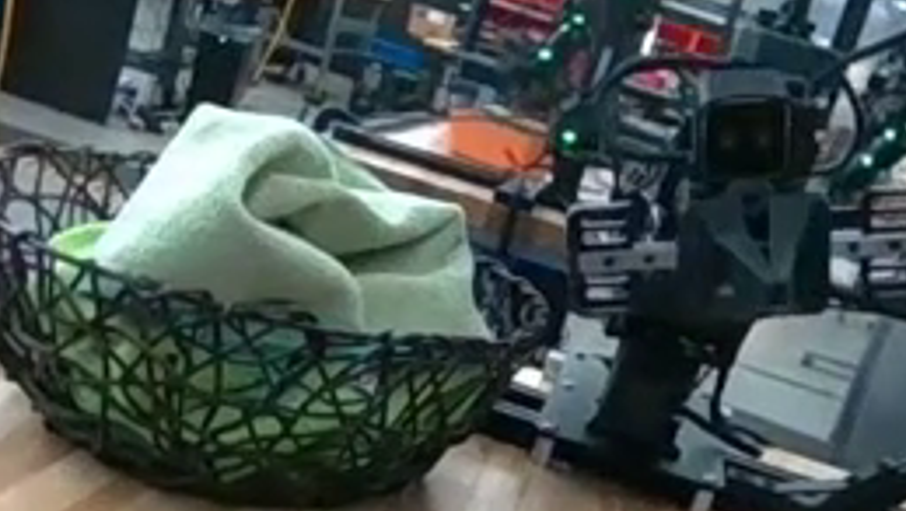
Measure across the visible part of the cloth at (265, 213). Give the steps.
Actual size ≈ 18.5 cm
Opposite edges: (141, 185), (469, 259)
Apparent size = √((469 − 141)² + (259 − 185)²) = 336 px
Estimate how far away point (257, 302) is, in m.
0.520
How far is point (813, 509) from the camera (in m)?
0.750
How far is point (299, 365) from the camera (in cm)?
51.6
